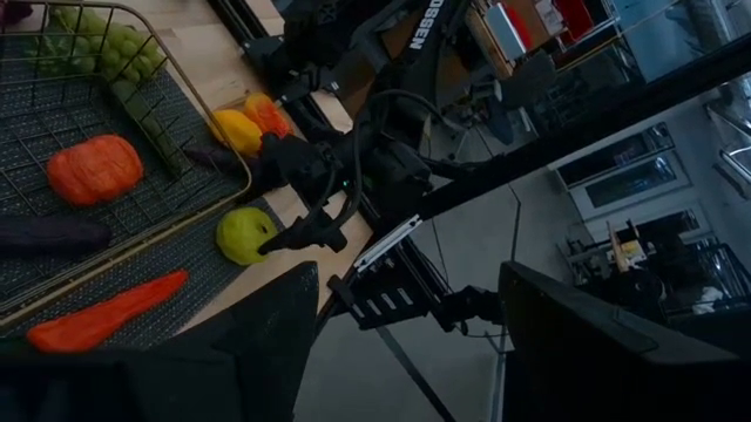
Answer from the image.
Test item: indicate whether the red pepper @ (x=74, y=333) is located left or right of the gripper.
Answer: left
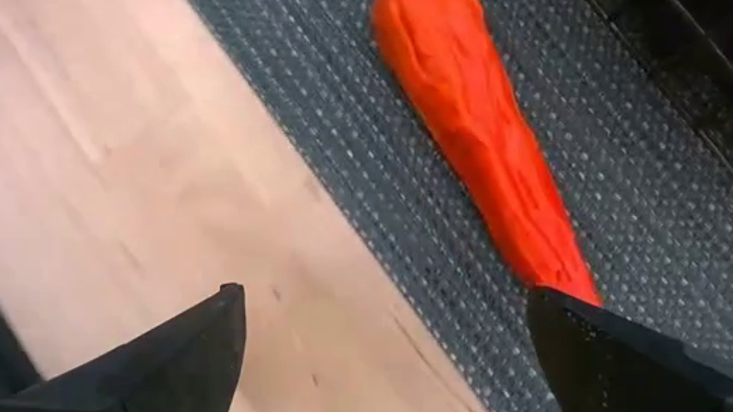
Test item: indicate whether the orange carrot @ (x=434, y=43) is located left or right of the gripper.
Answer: right
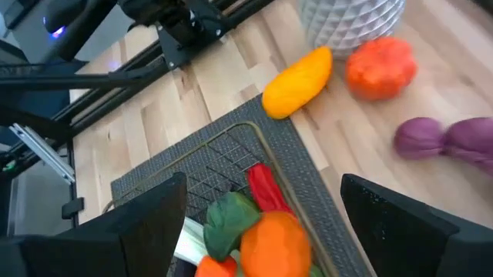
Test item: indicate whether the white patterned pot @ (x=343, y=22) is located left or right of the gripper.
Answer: right
